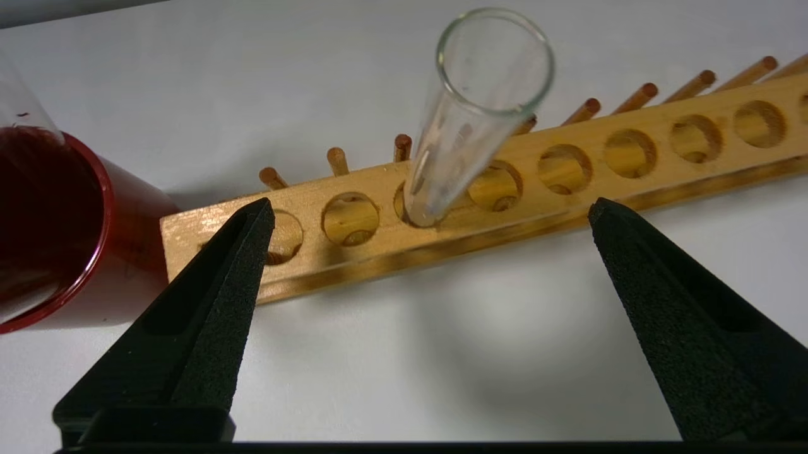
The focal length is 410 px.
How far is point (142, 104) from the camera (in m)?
0.26
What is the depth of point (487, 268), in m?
0.24
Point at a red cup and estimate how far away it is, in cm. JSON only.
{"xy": [83, 262], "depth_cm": 15.2}
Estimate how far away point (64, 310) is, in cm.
14.9
